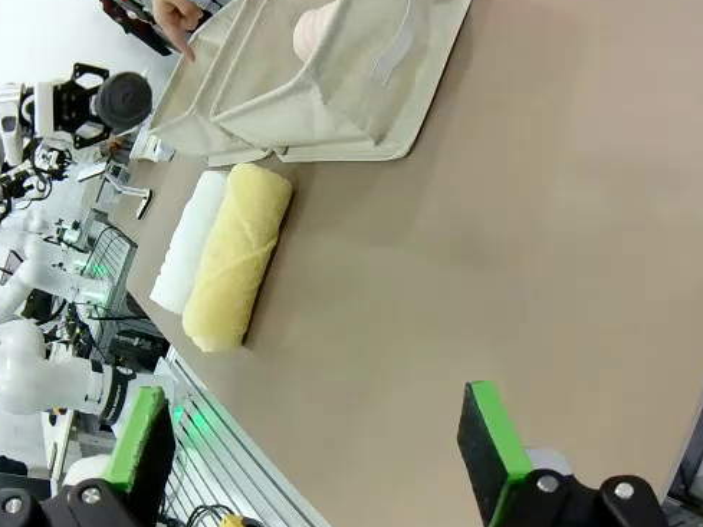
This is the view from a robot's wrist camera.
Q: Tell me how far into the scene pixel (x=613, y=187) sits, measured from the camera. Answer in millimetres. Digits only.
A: 306
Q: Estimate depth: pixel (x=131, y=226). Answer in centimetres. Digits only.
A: 216.9
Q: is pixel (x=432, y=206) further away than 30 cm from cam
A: yes
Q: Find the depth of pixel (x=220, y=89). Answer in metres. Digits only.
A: 0.637
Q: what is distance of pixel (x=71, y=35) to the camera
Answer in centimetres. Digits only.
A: 356.2
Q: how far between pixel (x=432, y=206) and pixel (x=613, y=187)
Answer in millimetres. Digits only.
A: 165
